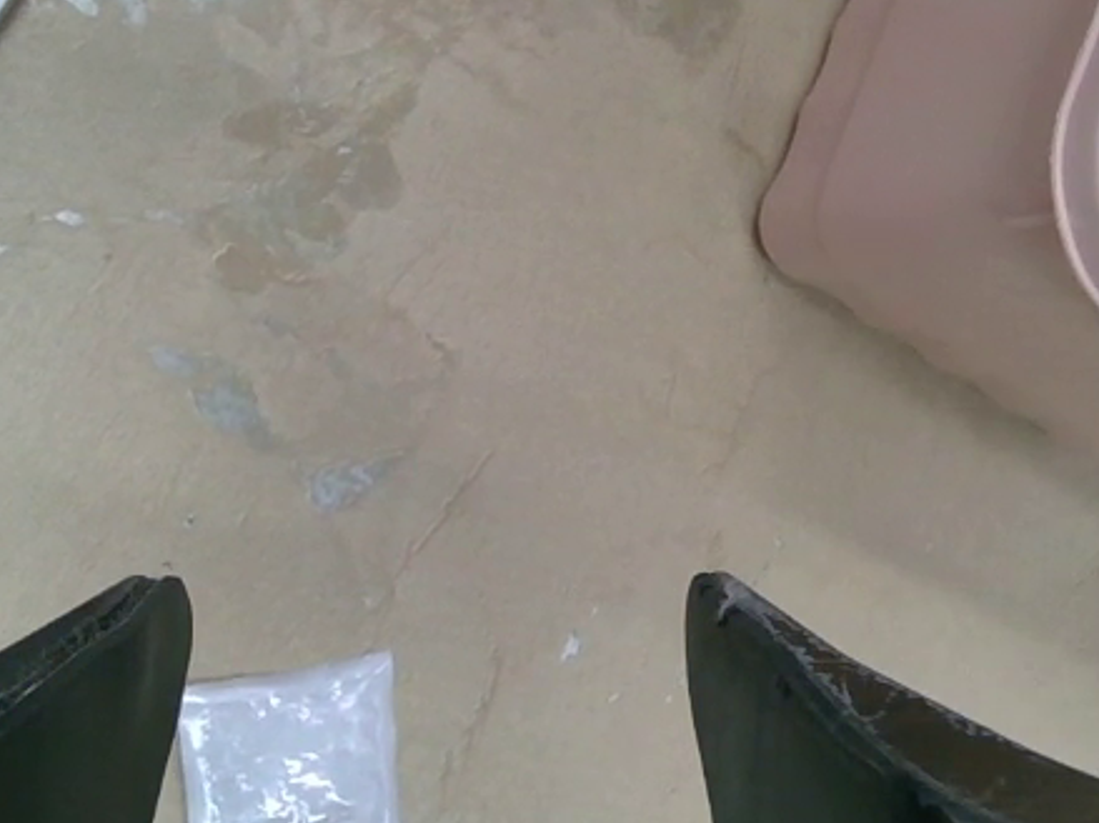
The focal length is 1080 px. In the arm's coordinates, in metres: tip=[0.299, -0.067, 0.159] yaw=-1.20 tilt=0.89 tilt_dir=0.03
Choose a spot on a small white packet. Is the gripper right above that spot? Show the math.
Small white packet: pixel (284, 734)
Going straight down, the gripper lands at: (244, 505)
Error right in the image ≈ 0.010 m
Error up in the image ≈ -0.062 m
Image right, in the arm's axes = (cos(yaw), sin(yaw)) = (cos(-1.20), sin(-1.20)) = (0.362, -0.932)
Image up, in the arm's axes = (-sin(yaw), cos(yaw)) = (0.932, 0.362)
Move = error right × image right + error up × image up = 0.010 × (0.362, -0.932) + (-0.062) × (0.932, 0.362) = (-0.054, -0.032) m
New position = tip + move = (0.299, -0.067) + (-0.054, -0.032) = (0.245, -0.099) m
Distance to move = √((-0.054)² + (-0.032)²) = 0.063 m
Lined up (within 0.02 m)? 0.063 ≥ 0.02, so no
